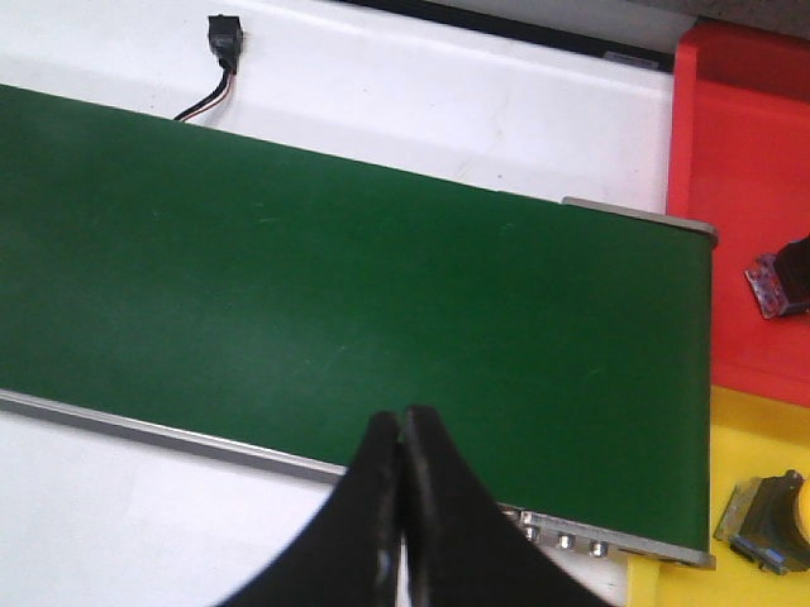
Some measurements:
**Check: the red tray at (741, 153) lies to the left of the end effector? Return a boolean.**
false

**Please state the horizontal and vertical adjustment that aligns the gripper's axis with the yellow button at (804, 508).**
right by 15.9 cm / down by 10.1 cm

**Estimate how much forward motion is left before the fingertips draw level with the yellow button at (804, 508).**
~11.0 cm

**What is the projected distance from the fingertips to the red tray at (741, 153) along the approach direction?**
~32.2 cm

